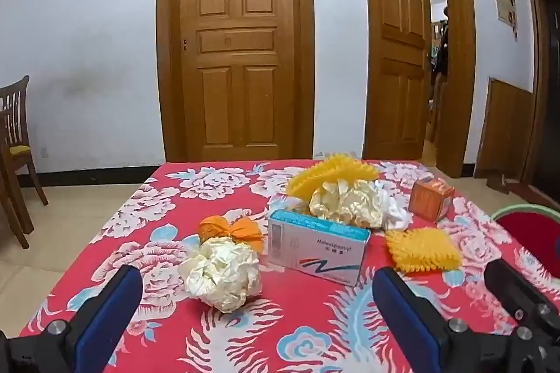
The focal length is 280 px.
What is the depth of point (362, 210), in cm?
24.3
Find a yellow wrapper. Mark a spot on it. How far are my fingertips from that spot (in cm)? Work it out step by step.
Where the fingertips would meet: pixel (258, 260), depth ≈ 13.1 cm
Yellow wrapper: pixel (221, 275), depth ≈ 18.4 cm
Forward = object depth - fingertip depth = 18.4 - 13.1 = 5.3 cm
Right of the fingertips ≈ -2.6 cm
Down from the fingertips ≈ 2.6 cm
Total distance = √(forward² + right² + down²) = √(5.3² + (-2.6)² + 2.6²) = 6.5 cm
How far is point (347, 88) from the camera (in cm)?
157.7
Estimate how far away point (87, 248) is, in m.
0.266
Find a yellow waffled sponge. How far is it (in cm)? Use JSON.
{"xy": [422, 249], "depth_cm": 23.0}
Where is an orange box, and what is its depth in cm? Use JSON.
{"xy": [432, 196], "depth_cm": 30.1}
